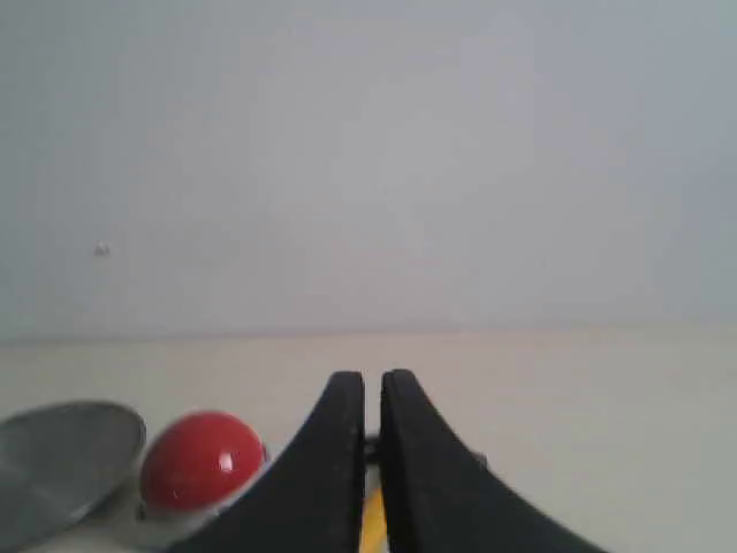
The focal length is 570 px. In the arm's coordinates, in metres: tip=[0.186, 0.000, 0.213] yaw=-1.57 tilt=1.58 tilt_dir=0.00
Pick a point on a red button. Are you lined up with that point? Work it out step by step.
Red button: pixel (200, 461)
Going straight down, the gripper lands: below the image
Error right in the image: about -0.134 m
Error up in the image: about 0.231 m
Image right, in the arm's axes = (cos(yaw), sin(yaw)) = (cos(-1.57), sin(-1.57)) = (0.001, -1.000)
Image up, in the arm's axes = (-sin(yaw), cos(yaw)) = (1.000, 0.001)
Move = error right * image right + error up * image up = -0.134 * (0.001, -1.000) + 0.231 * (1.000, 0.001) = (0.231, 0.134) m
New position = tip + move = (0.186, 0.000) + (0.231, 0.134) = (0.417, 0.134) m
Distance to move = sqrt(0.231^2 + 0.134^2) = 0.267 m
Lined up (within 0.02 m)? 0.267 >= 0.02, so no
